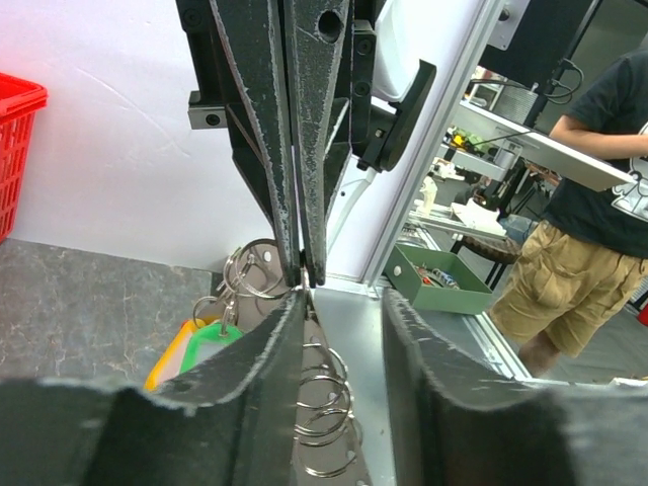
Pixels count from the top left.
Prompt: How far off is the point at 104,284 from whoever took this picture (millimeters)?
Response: I'd estimate 692 millimeters.

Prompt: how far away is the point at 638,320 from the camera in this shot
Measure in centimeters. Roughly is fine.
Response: 348 centimeters from the camera.

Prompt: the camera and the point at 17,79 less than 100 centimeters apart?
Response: yes

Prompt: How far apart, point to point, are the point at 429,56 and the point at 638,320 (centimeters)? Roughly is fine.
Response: That's roughly 381 centimeters.

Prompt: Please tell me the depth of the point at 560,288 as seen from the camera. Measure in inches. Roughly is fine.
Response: It's roughly 53 inches from the lens.

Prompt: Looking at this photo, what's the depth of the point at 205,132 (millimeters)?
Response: Estimated at 730 millimeters.

